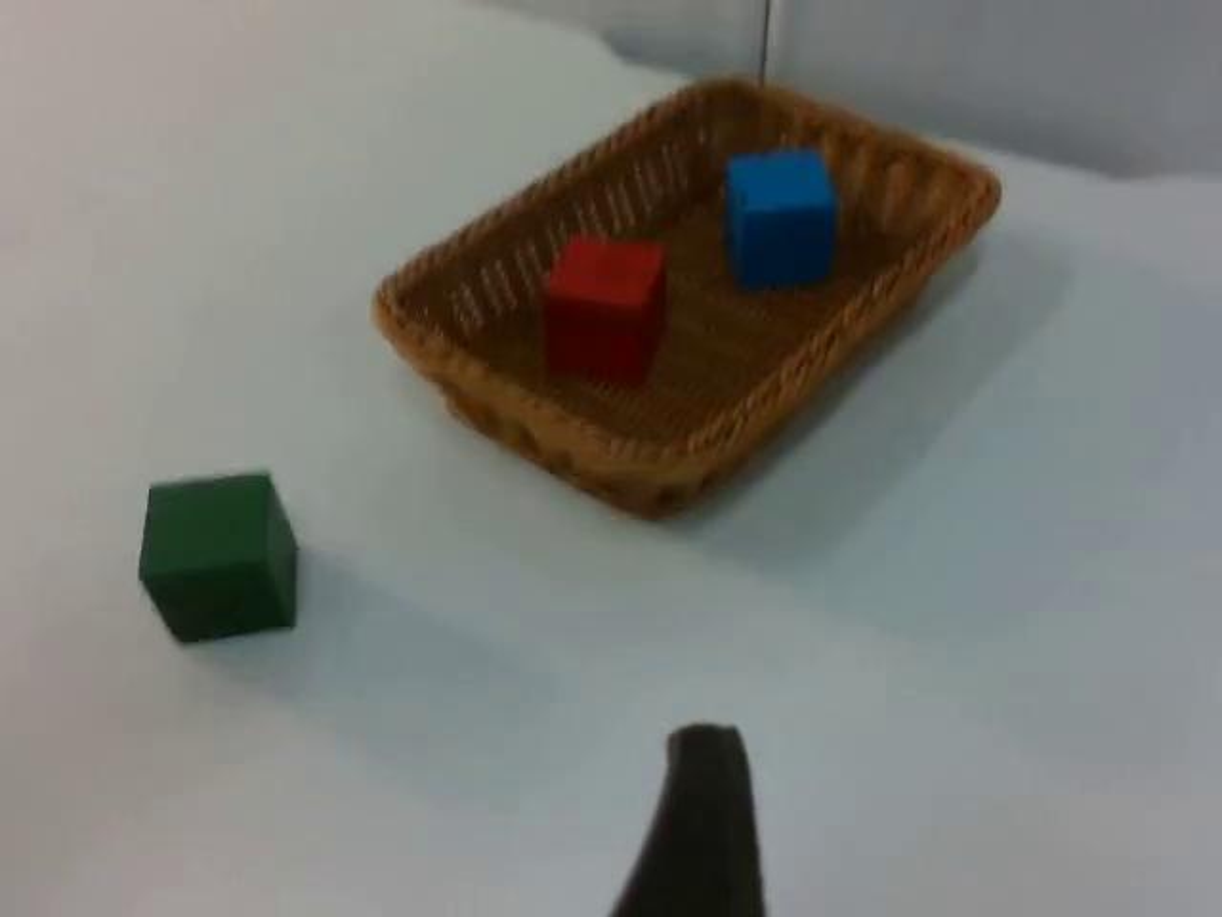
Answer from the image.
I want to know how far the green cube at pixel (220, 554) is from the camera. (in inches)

About 18 in.

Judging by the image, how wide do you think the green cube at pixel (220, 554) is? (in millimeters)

67 mm

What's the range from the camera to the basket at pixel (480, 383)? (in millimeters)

The camera is 497 mm from the basket at pixel (480, 383).

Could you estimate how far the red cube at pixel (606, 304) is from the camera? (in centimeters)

Around 54 cm.

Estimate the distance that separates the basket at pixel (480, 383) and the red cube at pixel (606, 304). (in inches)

Just about 3 in.

